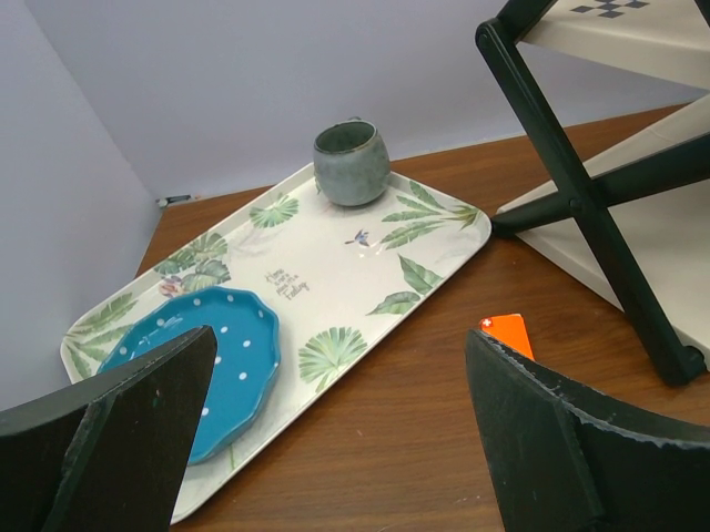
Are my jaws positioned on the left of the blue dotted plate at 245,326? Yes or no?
No.
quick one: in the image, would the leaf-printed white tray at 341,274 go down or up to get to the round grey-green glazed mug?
up
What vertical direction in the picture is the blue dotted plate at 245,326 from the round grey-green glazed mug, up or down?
down
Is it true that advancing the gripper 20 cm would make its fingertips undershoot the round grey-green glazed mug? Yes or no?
Yes.
